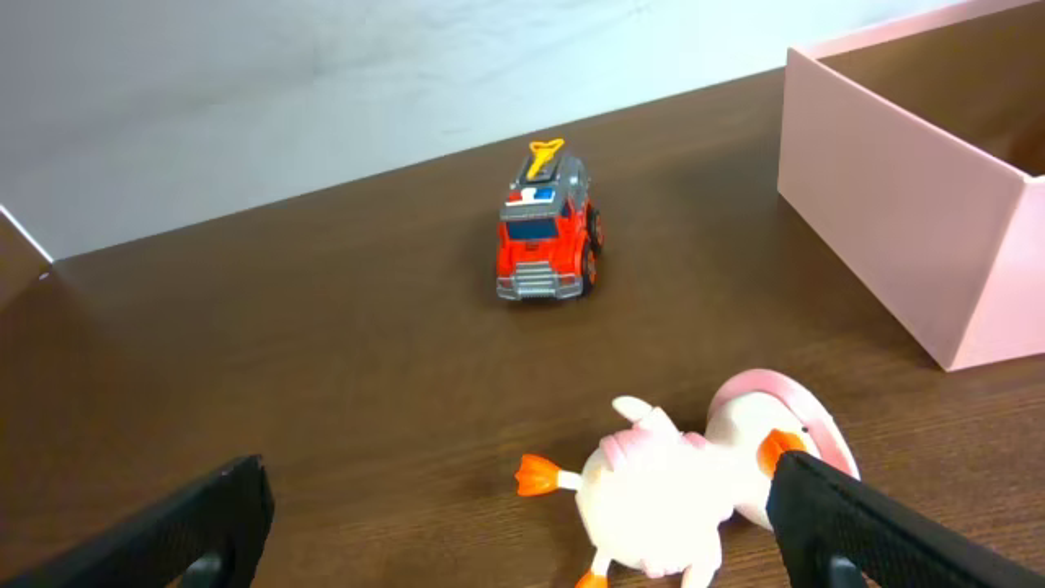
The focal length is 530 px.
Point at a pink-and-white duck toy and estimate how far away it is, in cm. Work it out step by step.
Location: (665, 481)
Edge pixels: (589, 537), (814, 395)
Apparent size = √((814 − 589)² + (537 − 395)²) = 266 px
Physical size ≈ 10.3 cm
Depth = focal length × physical size / apparent size = 530 × 10.3 / 266 = 20.5 cm
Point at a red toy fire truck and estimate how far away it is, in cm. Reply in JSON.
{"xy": [549, 229], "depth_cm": 32.3}
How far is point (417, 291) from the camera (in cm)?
40.5
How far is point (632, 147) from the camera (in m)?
0.501
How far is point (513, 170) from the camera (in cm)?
52.2
